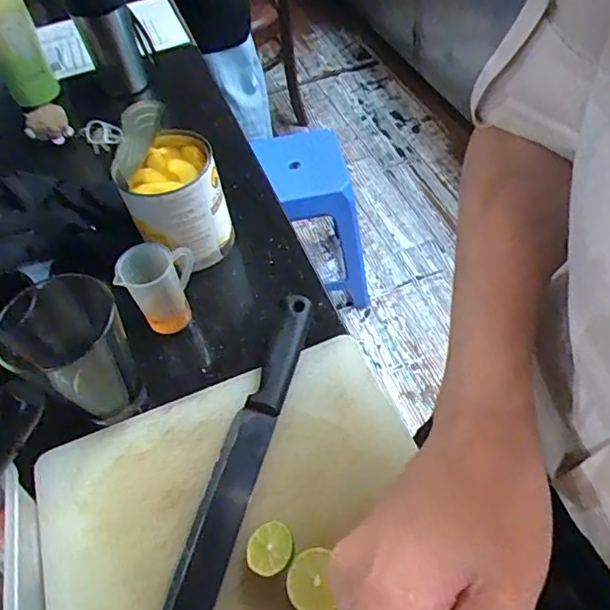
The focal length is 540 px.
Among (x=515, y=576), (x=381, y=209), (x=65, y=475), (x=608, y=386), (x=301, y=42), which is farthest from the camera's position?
(x=301, y=42)

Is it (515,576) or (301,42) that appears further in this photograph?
(301,42)

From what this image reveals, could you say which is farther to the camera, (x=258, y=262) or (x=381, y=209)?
(x=381, y=209)

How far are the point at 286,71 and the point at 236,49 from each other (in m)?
0.95

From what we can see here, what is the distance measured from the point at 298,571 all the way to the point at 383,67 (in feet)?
7.46

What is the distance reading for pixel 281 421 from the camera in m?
0.45

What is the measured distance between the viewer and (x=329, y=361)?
49.1cm

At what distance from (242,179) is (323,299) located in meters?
0.22

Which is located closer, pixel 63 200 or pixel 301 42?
pixel 63 200

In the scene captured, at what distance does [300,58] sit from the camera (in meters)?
2.27

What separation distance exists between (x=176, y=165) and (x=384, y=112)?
1757 mm

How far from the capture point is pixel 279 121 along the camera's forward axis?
2.21m

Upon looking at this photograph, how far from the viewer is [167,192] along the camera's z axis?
507 millimetres

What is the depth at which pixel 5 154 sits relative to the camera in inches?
30.05

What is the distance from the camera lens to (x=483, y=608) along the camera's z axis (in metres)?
0.17

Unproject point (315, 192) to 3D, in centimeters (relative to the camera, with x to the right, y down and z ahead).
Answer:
(2.5, -26.4, 127.0)

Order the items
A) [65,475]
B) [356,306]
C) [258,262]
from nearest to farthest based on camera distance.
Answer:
[65,475] → [258,262] → [356,306]

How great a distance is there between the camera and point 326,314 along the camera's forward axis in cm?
54.5

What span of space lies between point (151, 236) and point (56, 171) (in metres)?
0.34

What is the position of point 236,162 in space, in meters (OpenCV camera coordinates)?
(-0.088, -0.181, 0.687)

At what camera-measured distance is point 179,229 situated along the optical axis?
0.54m

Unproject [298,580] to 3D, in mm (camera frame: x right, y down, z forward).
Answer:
(-5, 187, 367)

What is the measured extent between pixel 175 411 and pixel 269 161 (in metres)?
0.92
